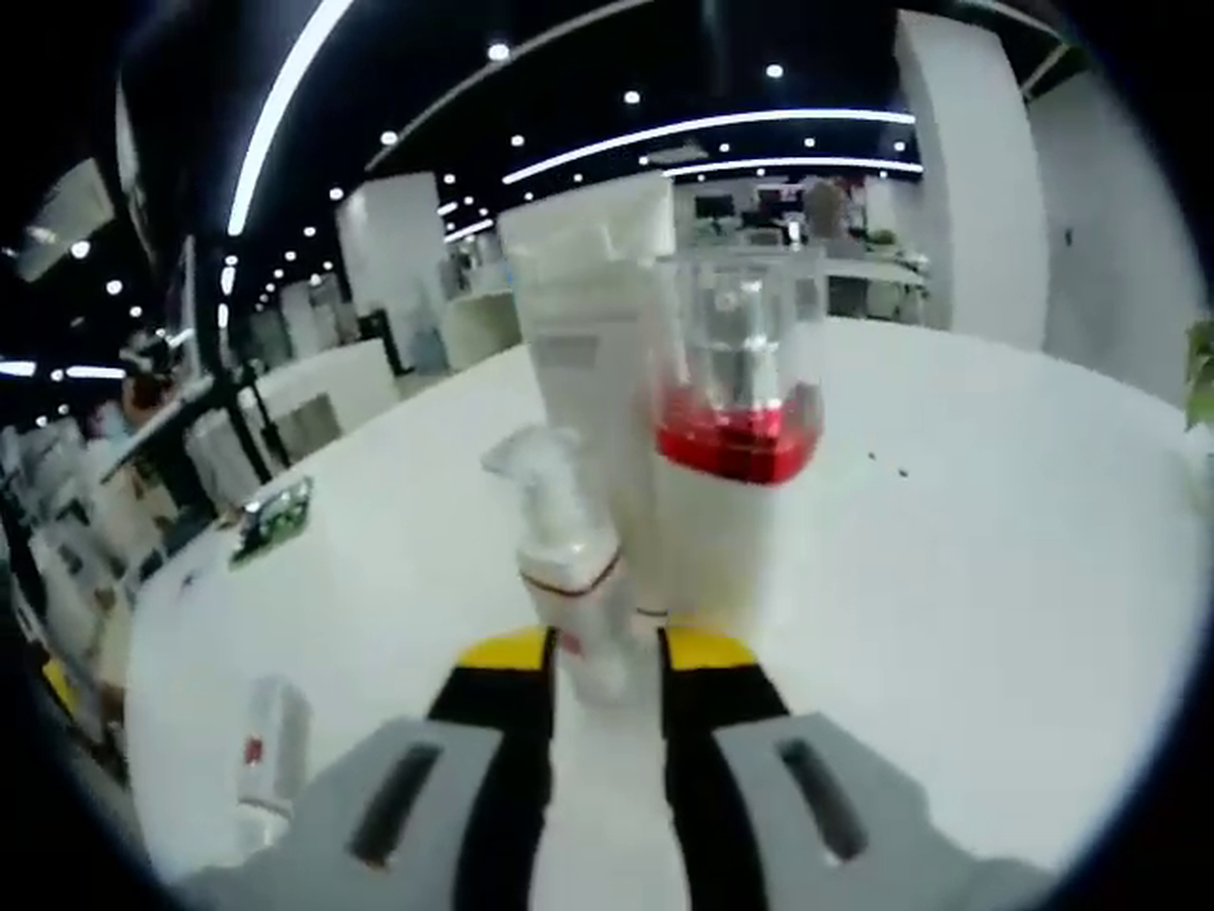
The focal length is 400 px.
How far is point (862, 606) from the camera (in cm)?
16.0
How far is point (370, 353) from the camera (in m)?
1.722
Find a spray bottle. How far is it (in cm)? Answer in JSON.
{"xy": [571, 560], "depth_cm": 10.8}
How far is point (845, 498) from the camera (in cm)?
23.5
